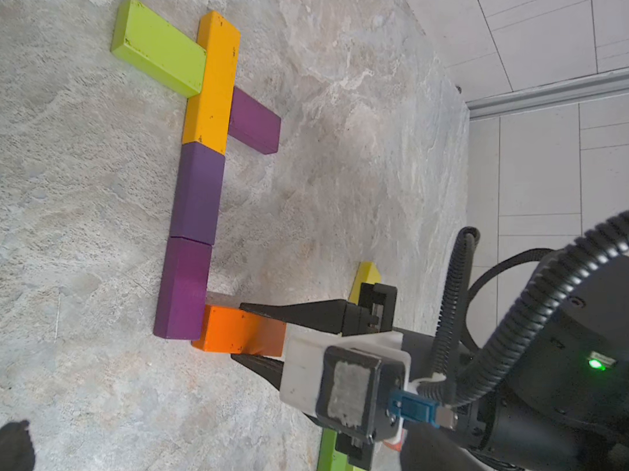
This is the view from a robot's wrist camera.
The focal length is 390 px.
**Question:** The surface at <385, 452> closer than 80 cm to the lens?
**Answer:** yes

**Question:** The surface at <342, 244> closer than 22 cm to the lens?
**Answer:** no

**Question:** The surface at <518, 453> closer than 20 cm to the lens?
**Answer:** no

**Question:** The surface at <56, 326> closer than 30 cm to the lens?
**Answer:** yes

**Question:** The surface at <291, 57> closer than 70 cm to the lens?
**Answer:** yes

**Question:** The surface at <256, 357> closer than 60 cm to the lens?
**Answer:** yes

